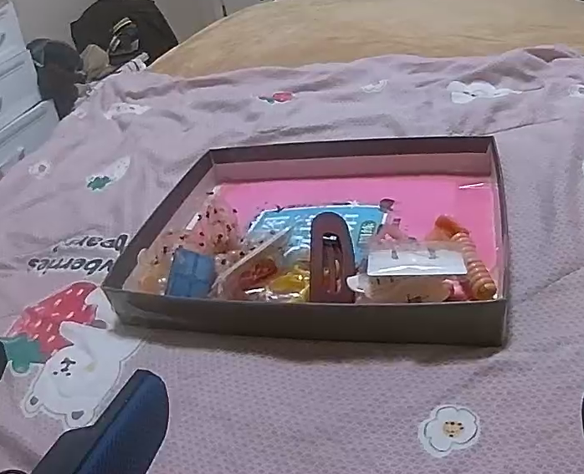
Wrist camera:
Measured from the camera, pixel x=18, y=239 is 22.0 inches away.
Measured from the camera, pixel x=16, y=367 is 14.6 inches away.
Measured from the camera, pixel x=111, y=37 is 85.9 inches away.
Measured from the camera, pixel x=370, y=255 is 13.8 inches away.
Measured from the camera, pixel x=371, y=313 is 12.5 inches away.
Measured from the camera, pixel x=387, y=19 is 44.9 inches away.
